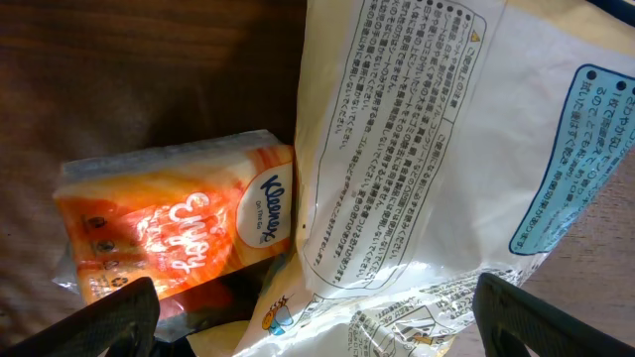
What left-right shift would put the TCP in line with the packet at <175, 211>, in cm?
left 4.4 centimetres
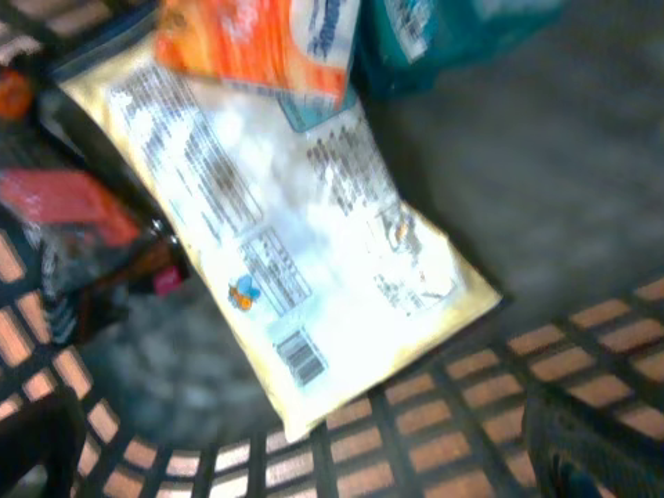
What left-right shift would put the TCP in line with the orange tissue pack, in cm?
left 1.2 centimetres
